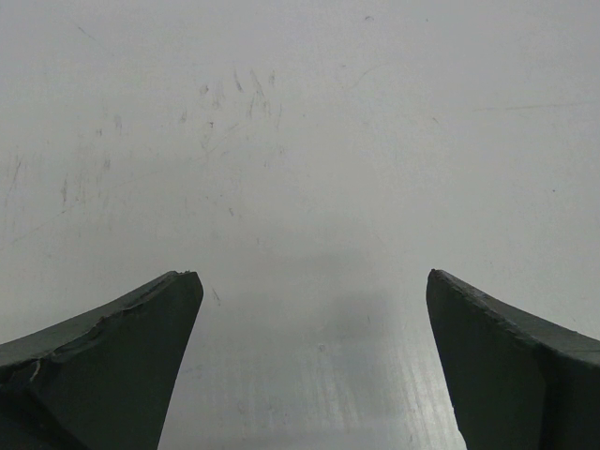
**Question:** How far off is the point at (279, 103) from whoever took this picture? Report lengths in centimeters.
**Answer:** ~24.7 centimeters

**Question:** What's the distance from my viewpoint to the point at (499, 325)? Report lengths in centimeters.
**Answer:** ~9.2 centimeters

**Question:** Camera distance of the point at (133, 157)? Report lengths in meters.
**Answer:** ~0.235 meters

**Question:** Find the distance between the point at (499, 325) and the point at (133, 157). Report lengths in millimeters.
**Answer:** ~210 millimeters

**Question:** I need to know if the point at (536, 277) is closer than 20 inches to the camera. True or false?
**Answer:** True

